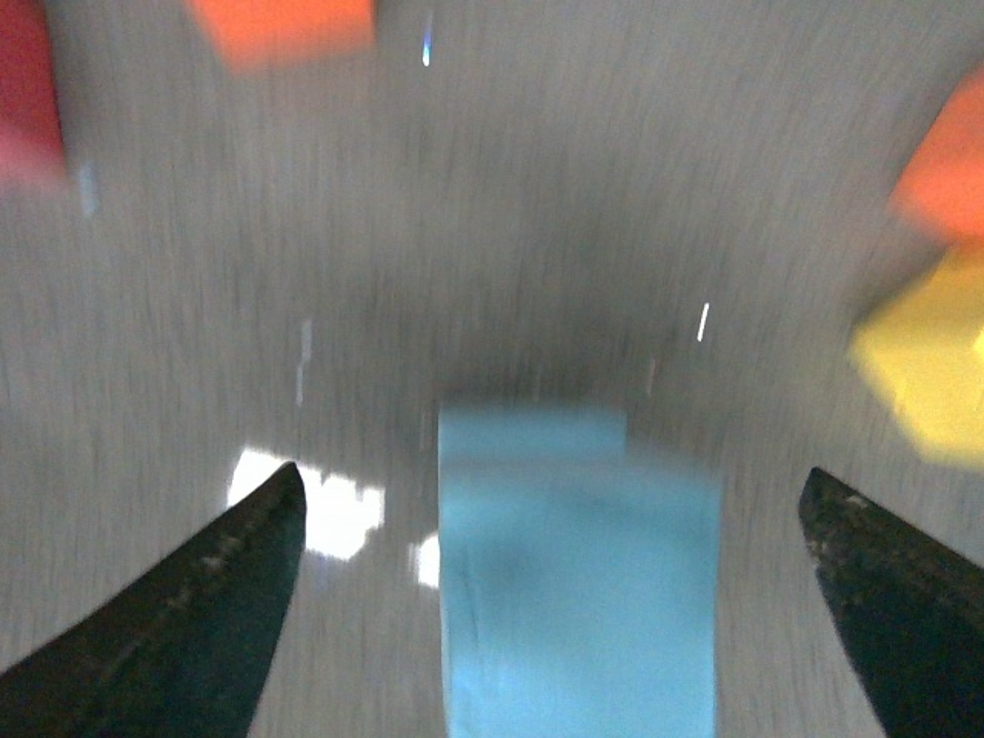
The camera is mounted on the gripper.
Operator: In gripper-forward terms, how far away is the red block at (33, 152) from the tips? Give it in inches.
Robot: 5.9
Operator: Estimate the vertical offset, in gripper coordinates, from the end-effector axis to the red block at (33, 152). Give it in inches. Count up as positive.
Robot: 1.1
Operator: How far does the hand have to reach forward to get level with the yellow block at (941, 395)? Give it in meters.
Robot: 0.114
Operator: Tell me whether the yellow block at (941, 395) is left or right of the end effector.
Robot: right
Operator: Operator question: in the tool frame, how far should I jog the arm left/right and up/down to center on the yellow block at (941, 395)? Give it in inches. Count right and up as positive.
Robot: (6.2, -2.1)
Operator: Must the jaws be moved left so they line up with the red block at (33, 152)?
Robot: yep
